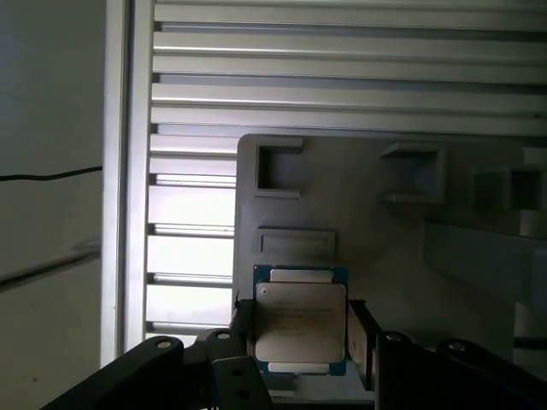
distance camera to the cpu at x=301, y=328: 6.2 inches.
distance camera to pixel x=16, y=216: 43.9 inches.
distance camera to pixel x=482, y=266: 7.0 inches.
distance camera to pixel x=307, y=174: 10.1 inches.
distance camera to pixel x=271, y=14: 10.2 inches.
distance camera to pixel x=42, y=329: 44.3 inches.
